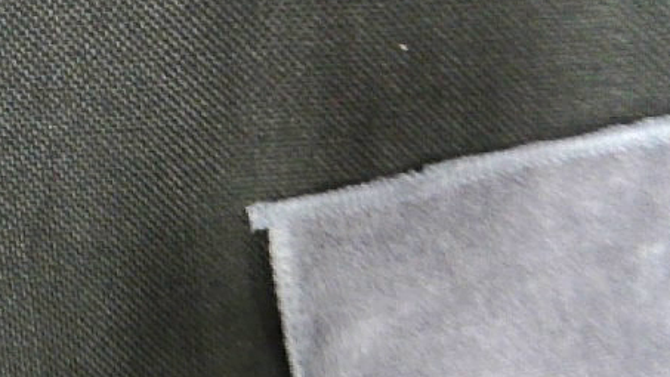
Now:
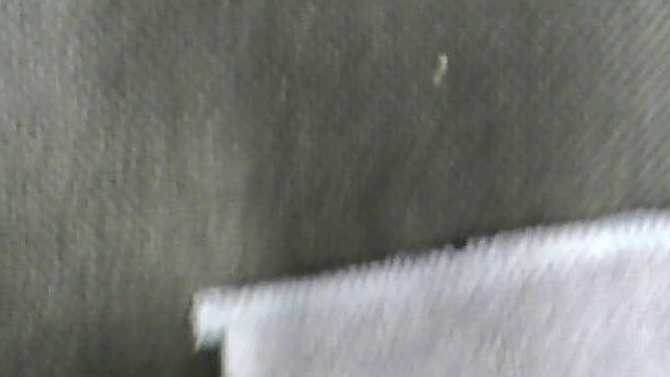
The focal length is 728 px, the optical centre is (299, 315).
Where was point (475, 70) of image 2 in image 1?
[425, 51]
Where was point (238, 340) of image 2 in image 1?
[275, 236]
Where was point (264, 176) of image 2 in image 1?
[288, 126]
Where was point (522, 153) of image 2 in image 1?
[458, 105]
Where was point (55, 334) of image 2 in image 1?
[156, 235]
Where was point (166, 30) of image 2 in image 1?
[222, 33]
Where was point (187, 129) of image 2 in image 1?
[237, 97]
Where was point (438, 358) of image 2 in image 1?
[407, 244]
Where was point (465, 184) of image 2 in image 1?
[420, 127]
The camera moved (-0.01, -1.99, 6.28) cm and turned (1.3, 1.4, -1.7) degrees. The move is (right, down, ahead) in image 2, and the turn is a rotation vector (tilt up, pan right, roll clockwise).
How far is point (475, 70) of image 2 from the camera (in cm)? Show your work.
Match in image 1: (425, 51)
Lens distortion: small
With the camera's turn undone = (425, 51) rotated by (-1.3, -1.4, 1.7) degrees = (413, 74)
Shift in x = 413 - 475 = -62 px
Pixels from centre = 413 - 299 = 114 px
Depth = (focal length · move right - pixels from centre · move ahead) / shift = (728 · (-0.01) - 114 · 6.28) / (-62) = (-7.28 - 715.92) / (-62) = -723.2 / (-62) = 11.7 cm
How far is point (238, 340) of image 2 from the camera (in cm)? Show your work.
Match in image 1: (275, 236)
Lens distortion: small
With the camera's turn undone = (275, 236) rotated by (-1.3, -1.4, 1.7) degrees = (259, 252)
Shift in y = 252 - 340 = -88 px
Pixels from centre = 252 - 315 = -63 px
Depth = (focal length · move down - pixels from centre · move ahead) / shift = (728 · (-1.99) - (-63) · 6.28) / (-88) = (-1448.72 - (-395.64)) / (-88) = -1053.08 / (-88) = 12.0 cm
